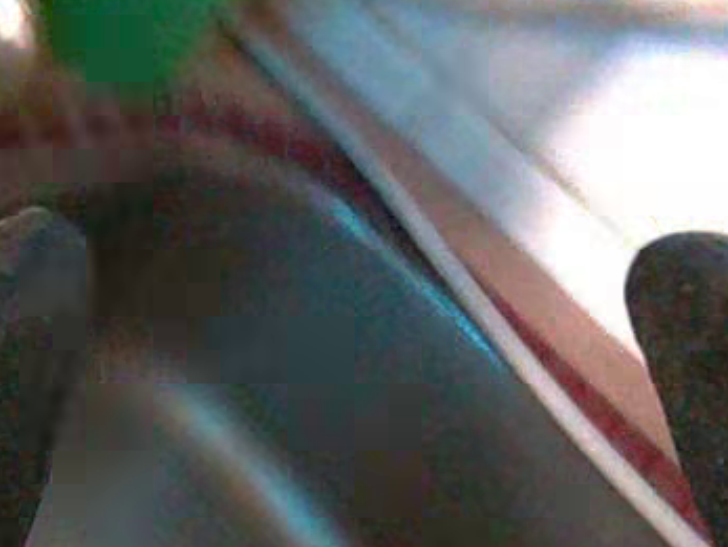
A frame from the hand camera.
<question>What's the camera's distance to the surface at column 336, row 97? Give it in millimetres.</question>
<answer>403 millimetres</answer>
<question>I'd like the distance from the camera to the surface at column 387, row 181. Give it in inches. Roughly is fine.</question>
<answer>14 inches</answer>
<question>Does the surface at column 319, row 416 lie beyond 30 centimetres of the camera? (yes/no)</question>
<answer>yes</answer>
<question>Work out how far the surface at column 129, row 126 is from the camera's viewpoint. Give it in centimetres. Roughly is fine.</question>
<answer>29 centimetres</answer>
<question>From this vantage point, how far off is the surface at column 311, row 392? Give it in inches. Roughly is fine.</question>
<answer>15 inches</answer>
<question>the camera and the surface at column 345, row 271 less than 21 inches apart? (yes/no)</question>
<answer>yes</answer>
